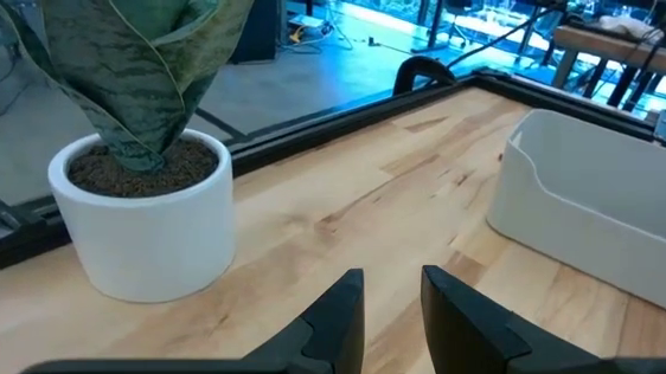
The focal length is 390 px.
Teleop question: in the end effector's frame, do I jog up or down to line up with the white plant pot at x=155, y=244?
down

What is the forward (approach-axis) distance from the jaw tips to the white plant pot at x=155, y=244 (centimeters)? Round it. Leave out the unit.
9

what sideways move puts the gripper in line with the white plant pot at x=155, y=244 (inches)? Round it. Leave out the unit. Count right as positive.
-5

